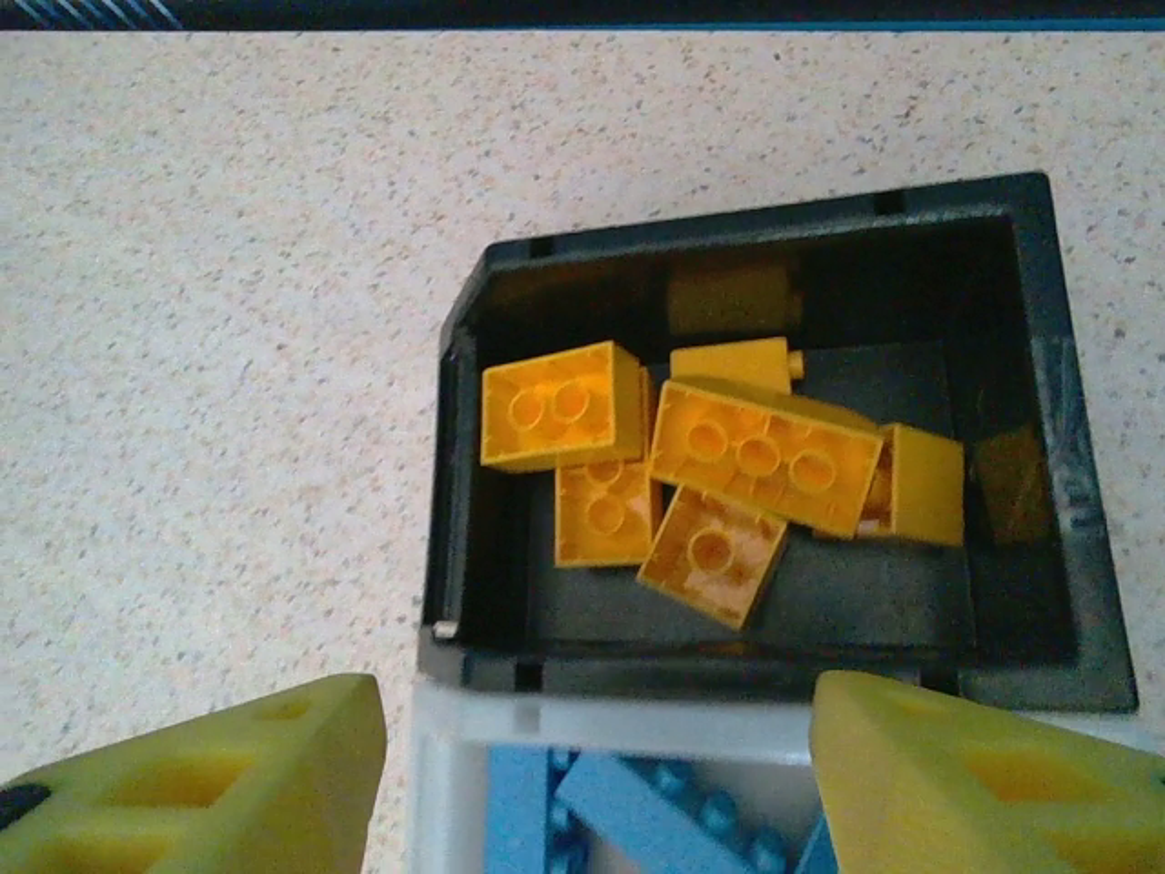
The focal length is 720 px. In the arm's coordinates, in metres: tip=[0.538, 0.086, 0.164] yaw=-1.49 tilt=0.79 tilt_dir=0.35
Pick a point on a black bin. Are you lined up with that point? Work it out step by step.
Black bin: at (1065, 456)
Going straight down, the gripper lands at: (677, 690)
Gap right in the picture ≈ 0.084 m
Gap up in the picture ≈ 0.046 m
Picture right, in the arm's axes = (cos(yaw), sin(yaw)) = (cos(-1.49), sin(-1.49)) = (0.081, -0.997)
Picture up, in the arm's axes = (-sin(yaw), cos(yaw)) = (0.997, 0.081)
Move = gap right * picture right + gap up * picture up = 0.084 * (0.081, -0.997) + 0.046 * (0.997, 0.081) = (0.053, -0.080) m
Target = tip + move = (0.538, 0.086) + (0.053, -0.080) = (0.591, 0.006) m
Distance to move = sqrt(0.053^2 + (-0.080)^2) = 0.096 m
Lined up (within 0.02 m)? 0.096 >= 0.02, so no
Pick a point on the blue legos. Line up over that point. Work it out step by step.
Blue legos: at (628, 811)
Going straight down, the gripper lands at: (677, 690)
Gap right in the picture ≈ -0.022 m
Gap up in the picture ≈ -0.033 m
Picture right, in the arm's axes = (cos(yaw), sin(yaw)) = (cos(-1.49), sin(-1.49)) = (0.081, -0.997)
Picture up, in the arm's axes = (-sin(yaw), cos(yaw)) = (0.997, 0.081)
Move = gap right * picture right + gap up * picture up = -0.022 * (0.081, -0.997) + (-0.033) * (0.997, 0.081) = (-0.035, 0.019) m
Target = tip + move = (0.538, 0.086) + (-0.035, 0.019) = (0.503, 0.105) m
Distance to move = sqrt((-0.035)^2 + 0.019^2) = 0.040 m
Already lined up (within 0.02 m)? 0.040 >= 0.02, so no
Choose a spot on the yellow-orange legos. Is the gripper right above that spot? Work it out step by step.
Yellow-orange legos: at (761, 456)
Going straight down, the gripper lands at: (677, 690)
Gap right in the picture ≈ 0.021 m
Gap up in the picture ≈ 0.064 m
Picture right, in the arm's axes = (cos(yaw), sin(yaw)) = (cos(-1.49), sin(-1.49)) = (0.081, -0.997)
Picture up, in the arm's axes = (-sin(yaw), cos(yaw)) = (0.997, 0.081)
Move = gap right * picture right + gap up * picture up = 0.021 * (0.081, -0.997) + 0.064 * (0.997, 0.081) = (0.066, -0.016) m
Target = tip + move = (0.538, 0.086) + (0.066, -0.016) = (0.604, 0.070) m
Distance to move = sqrt(0.066^2 + (-0.016)^2) = 0.068 m
Lined up (within 0.02 m)? 0.068 >= 0.02, so no
